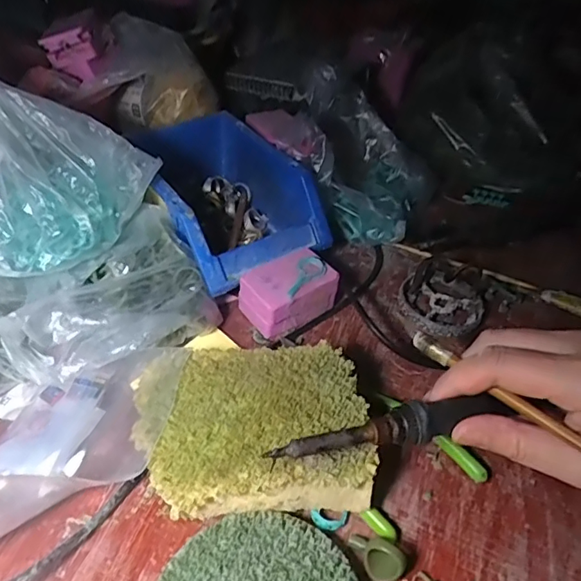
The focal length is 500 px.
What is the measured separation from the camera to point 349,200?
1.558 ft

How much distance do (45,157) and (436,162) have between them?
1.307 feet

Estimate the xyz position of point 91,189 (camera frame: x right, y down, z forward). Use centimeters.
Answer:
(-13.7, -6.9, 34.7)

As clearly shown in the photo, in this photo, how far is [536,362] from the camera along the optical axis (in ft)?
0.791

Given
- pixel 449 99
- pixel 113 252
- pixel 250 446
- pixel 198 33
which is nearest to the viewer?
pixel 250 446

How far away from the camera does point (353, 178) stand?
0.536 metres

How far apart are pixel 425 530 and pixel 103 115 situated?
520 millimetres

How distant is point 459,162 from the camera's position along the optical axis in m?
0.548

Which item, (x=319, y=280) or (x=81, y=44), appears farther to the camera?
(x=81, y=44)

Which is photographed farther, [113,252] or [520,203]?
[520,203]

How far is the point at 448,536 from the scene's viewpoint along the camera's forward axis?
0.292 m

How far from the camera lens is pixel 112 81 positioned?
0.478m

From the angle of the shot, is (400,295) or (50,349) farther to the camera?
(400,295)

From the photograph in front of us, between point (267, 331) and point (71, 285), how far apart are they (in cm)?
14.3

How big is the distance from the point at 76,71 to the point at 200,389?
0.363 m

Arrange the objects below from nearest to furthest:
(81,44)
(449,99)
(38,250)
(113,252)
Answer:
(38,250) → (113,252) → (81,44) → (449,99)

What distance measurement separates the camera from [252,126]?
1.623 feet

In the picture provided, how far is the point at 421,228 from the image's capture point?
0.507 metres

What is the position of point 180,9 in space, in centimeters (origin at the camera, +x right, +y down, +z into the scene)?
(-14.5, -37.2, 66.7)

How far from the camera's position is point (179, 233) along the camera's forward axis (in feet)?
1.272

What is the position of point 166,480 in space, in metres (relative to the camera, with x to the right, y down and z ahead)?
(-0.067, 0.102, 0.271)

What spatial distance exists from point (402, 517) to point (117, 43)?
52.2cm

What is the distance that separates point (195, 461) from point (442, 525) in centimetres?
15.0
